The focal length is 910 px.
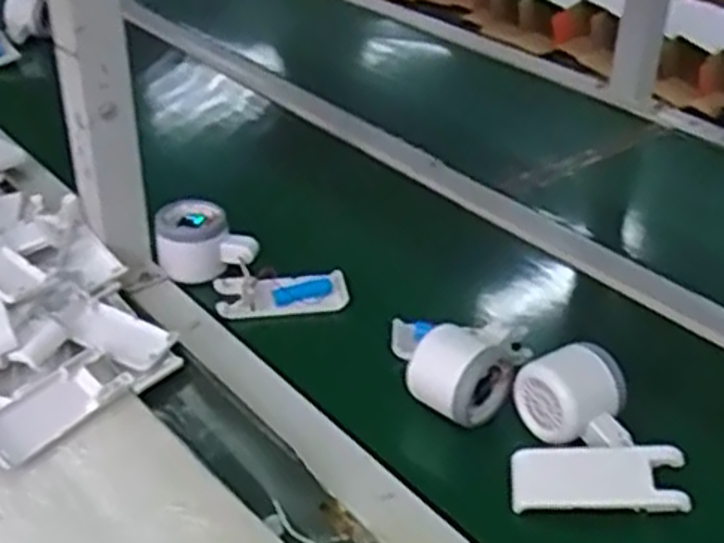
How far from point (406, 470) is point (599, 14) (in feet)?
2.762

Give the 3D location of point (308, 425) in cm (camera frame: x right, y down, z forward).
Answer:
(-3.8, 10.9, 64.2)

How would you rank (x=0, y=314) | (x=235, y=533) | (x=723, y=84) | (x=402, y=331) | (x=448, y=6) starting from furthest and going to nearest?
(x=448, y=6), (x=723, y=84), (x=402, y=331), (x=0, y=314), (x=235, y=533)

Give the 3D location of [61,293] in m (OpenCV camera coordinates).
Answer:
(-0.223, 0.016, 0.681)

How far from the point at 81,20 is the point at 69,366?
249 millimetres

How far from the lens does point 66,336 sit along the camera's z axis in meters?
0.653

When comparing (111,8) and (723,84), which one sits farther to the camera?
(723,84)

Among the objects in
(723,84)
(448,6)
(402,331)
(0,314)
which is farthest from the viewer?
(448,6)

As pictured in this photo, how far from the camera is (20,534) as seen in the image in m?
0.525

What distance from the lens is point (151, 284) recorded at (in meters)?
0.761

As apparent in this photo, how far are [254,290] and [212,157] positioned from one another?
667 millimetres

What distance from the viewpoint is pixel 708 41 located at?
3.838 ft

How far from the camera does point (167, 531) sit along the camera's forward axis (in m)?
0.528

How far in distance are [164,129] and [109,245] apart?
0.579 meters

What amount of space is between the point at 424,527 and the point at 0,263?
0.378 m

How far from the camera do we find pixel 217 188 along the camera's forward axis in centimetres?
140.2

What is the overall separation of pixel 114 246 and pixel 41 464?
238mm

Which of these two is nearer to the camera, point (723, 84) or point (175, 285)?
point (175, 285)

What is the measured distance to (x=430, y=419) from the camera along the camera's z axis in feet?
2.136

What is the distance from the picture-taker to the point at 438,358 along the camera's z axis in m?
0.620

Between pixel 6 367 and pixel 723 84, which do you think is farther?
pixel 723 84

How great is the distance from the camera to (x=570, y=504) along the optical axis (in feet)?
1.823

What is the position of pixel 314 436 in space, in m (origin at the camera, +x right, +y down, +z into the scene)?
(-0.033, 0.113, 0.627)
